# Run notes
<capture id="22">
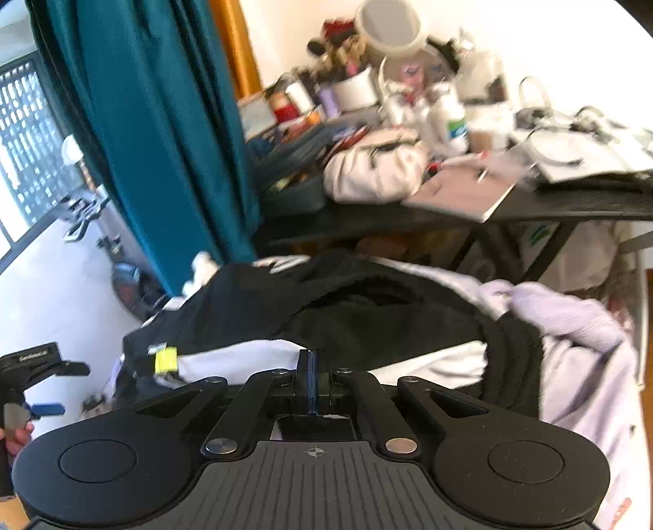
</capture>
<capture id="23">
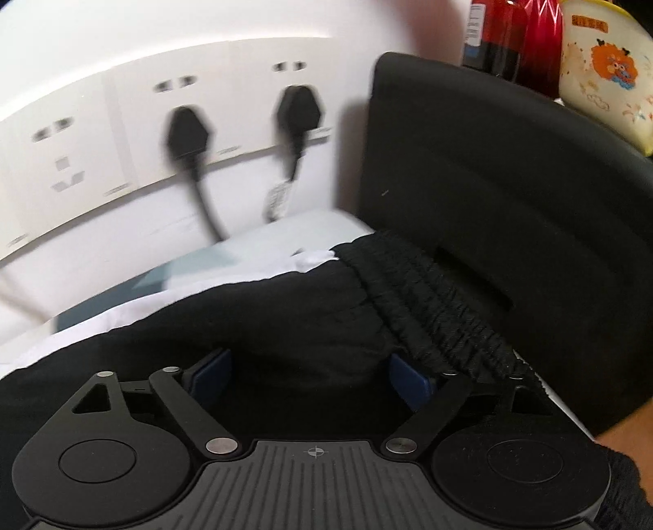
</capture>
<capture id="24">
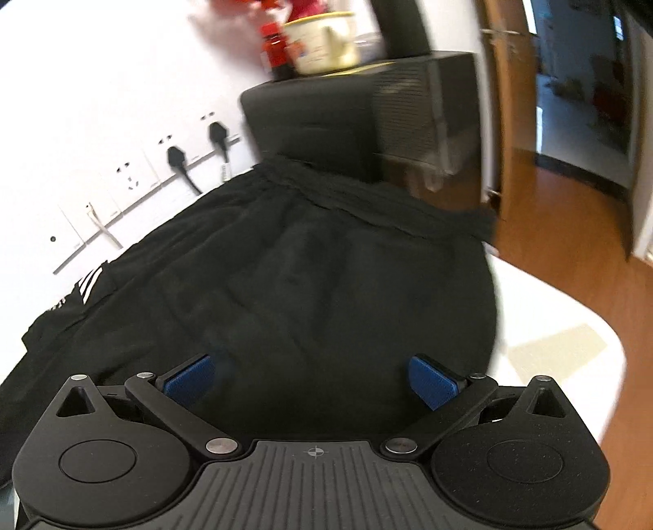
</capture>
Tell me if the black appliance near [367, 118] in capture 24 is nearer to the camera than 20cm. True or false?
False
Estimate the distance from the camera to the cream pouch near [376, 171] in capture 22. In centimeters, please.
Approximately 51.9cm
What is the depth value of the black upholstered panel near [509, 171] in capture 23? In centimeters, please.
Approximately 14.5cm
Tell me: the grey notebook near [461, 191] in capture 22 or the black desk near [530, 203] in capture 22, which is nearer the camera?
The black desk
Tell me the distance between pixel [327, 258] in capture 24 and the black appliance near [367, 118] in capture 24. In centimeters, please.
Approximately 16.4cm
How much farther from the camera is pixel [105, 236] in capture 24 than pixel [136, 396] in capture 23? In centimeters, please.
35.3cm
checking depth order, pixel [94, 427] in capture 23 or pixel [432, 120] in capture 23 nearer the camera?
Pixel [94, 427] in capture 23
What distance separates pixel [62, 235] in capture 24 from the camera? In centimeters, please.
Approximately 38.3cm
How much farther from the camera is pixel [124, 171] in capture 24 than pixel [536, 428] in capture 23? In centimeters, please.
35.2cm
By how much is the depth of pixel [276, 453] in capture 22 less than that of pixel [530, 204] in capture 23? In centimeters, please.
8.8cm
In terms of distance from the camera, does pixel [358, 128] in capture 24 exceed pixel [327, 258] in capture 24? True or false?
True
